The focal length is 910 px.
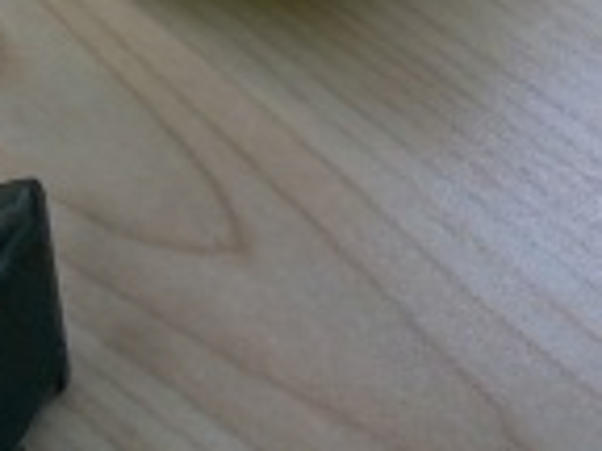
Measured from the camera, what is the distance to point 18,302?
7.9cm

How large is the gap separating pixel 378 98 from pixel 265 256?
24 mm

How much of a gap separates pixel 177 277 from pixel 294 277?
0.013 m

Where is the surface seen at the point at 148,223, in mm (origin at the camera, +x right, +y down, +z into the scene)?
(-17, 0, 110)

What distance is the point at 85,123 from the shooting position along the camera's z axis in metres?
0.116

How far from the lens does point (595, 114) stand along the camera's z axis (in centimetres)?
10.8

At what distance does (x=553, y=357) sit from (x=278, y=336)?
0.030 m

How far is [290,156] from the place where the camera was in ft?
0.363

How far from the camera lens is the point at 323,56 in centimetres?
11.5

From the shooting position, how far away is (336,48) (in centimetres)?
11.5

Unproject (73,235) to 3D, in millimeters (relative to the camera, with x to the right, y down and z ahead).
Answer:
(-26, 1, 110)

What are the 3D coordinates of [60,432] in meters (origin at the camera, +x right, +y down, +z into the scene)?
(-0.025, 0.022, 0.103)

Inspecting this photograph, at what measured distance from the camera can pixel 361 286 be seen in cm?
10.4

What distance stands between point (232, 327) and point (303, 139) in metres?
0.024

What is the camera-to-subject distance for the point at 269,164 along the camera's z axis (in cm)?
11.1

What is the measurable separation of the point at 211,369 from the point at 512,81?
5.0 centimetres

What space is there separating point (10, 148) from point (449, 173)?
0.053 meters

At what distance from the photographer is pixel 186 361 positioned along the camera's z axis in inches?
4.07
